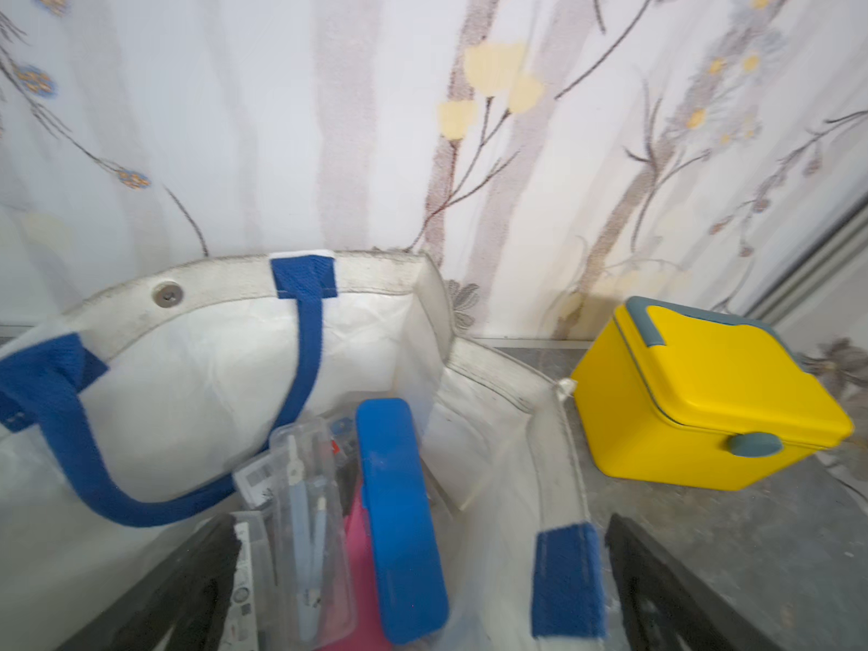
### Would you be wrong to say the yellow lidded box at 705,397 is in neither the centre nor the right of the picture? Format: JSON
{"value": "yes"}

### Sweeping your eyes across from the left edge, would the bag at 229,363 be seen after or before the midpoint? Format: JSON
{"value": "before"}

